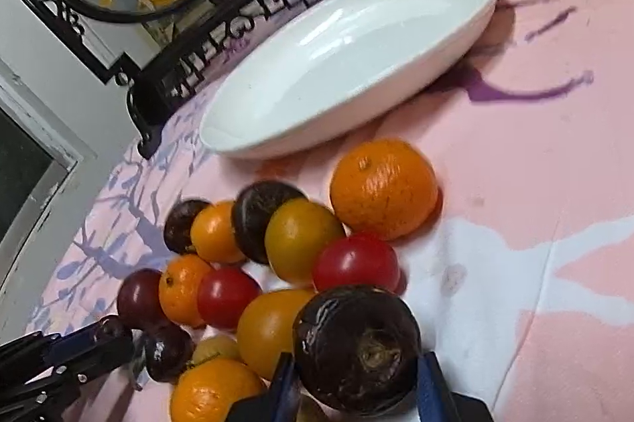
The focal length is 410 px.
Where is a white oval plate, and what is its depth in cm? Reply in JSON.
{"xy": [360, 51], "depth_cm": 30.7}
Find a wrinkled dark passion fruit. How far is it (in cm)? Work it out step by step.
Position in the image: (357, 344)
Endpoints: (357, 285), (357, 414)
Span in pixels = 414 - 285 = 129 px
True span ~ 3.8 cm
Distance = focal length * true span / span in pixels = 410 * 3.8 / 129 = 12.1 cm
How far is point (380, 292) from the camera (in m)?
0.120
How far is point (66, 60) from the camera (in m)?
1.016
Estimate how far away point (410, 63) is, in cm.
18.4
